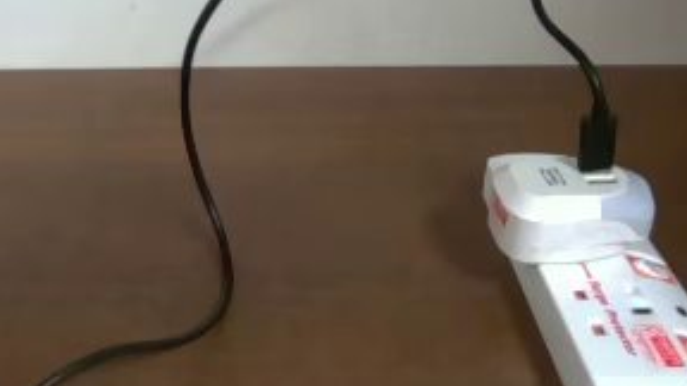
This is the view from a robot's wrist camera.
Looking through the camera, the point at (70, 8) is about 577 mm away.
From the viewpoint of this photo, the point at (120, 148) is 497 mm away.
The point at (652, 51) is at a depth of 652 mm.
